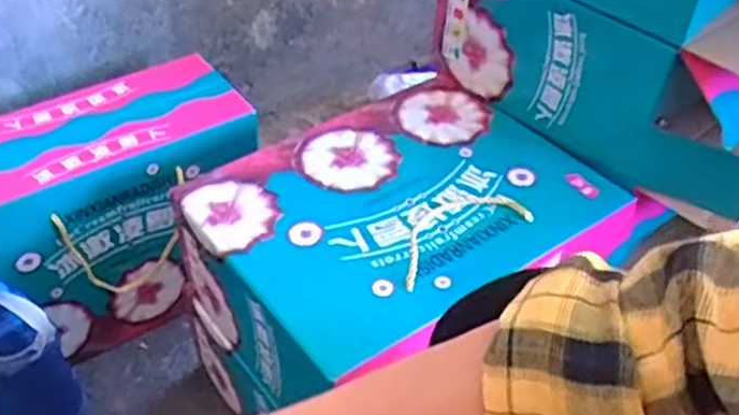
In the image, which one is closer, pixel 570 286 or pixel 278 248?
pixel 570 286

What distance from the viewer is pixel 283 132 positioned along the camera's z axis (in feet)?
4.030

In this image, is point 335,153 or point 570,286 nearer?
point 570,286

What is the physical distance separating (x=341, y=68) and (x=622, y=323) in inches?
39.66

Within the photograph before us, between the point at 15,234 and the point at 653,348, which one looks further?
the point at 15,234

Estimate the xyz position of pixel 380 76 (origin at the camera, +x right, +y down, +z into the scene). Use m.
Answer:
(0.019, -0.223, 1.284)

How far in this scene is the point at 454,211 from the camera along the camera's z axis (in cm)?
66.5

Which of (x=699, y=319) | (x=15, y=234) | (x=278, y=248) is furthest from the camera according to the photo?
(x=15, y=234)

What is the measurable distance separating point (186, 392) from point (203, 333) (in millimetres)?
104

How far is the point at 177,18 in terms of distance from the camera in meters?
0.977

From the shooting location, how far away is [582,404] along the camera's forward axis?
0.947 feet

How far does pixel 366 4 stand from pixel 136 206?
0.581m

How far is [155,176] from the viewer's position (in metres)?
0.786

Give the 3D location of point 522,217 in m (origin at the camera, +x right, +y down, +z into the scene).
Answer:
(0.134, 0.009, 0.662)

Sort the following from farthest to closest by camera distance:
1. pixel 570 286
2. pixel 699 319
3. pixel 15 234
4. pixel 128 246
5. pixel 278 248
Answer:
pixel 128 246 > pixel 15 234 > pixel 278 248 > pixel 570 286 > pixel 699 319

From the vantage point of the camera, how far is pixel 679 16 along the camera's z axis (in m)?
0.896

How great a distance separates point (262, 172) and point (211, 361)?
24.8 cm

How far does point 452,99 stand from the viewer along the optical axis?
80.7 cm

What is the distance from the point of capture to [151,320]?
0.921m

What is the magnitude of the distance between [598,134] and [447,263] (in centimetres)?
21.3

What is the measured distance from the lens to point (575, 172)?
0.711m

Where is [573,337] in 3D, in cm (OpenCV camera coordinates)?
(8.0, 5.1, 29.7)

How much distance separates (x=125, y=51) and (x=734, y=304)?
847mm
